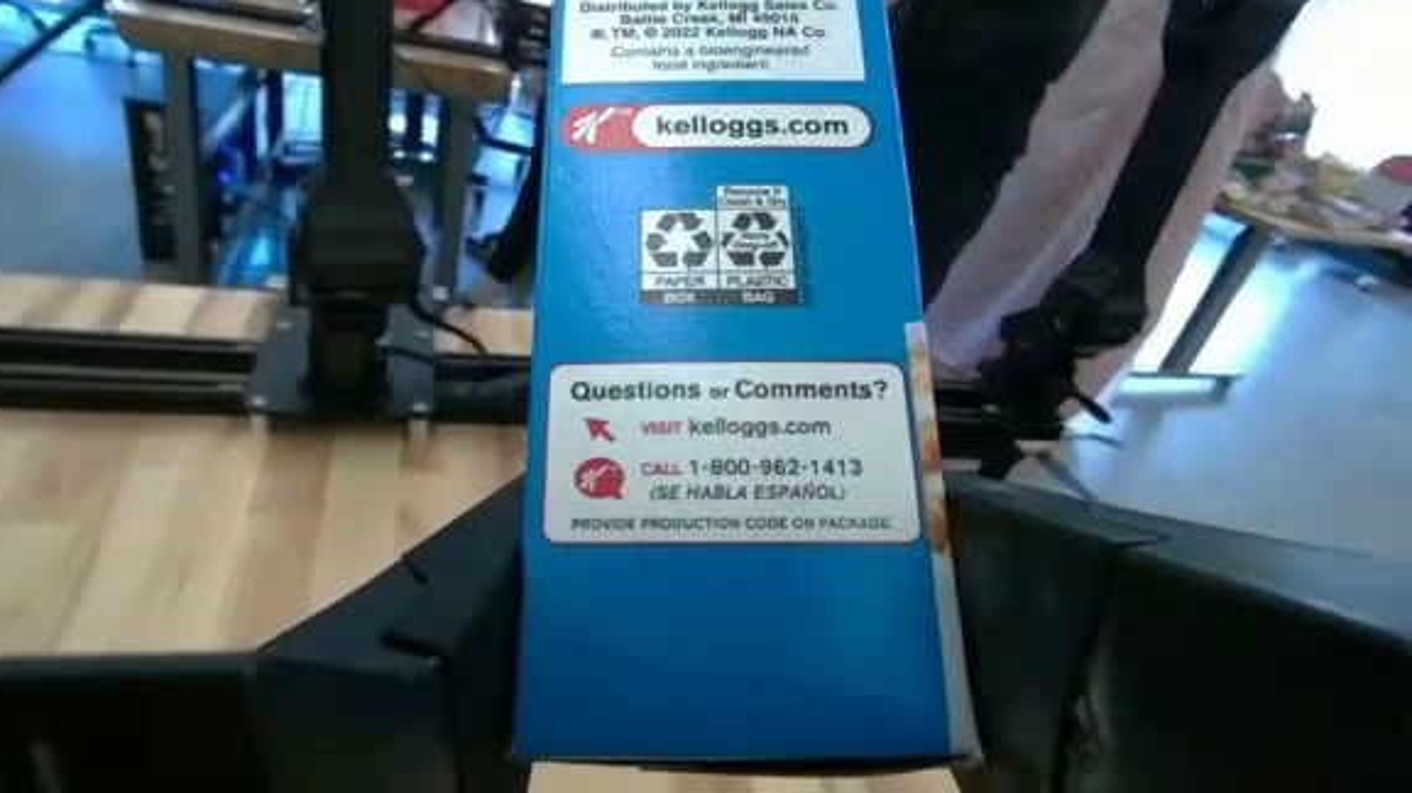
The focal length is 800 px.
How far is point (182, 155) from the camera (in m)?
1.746
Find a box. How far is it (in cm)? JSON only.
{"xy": [740, 625], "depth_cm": 7.4}
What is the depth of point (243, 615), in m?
0.423
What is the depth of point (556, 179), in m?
0.091
